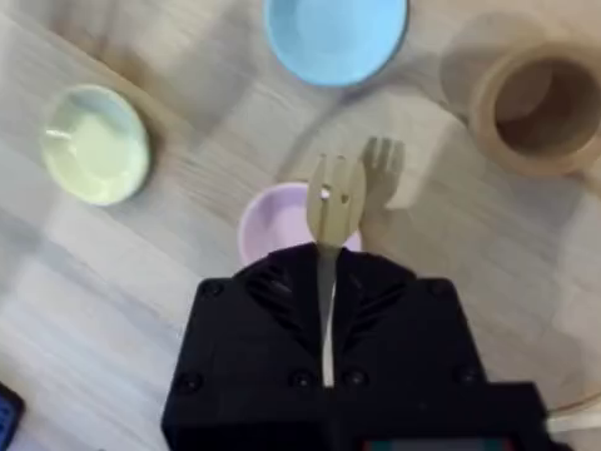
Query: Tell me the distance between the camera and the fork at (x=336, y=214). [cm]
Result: 20.3
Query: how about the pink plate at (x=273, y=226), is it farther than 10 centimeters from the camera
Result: yes
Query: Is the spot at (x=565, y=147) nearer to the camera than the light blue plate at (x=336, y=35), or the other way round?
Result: spot at (x=565, y=147)
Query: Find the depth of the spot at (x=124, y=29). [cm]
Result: 29.7
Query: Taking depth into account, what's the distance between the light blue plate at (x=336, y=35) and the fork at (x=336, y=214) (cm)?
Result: 11.8
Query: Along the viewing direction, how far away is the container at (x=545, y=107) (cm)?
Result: 22.8
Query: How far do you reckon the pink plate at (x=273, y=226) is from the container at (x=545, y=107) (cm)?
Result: 16.9
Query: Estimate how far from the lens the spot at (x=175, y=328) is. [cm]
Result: 34.1
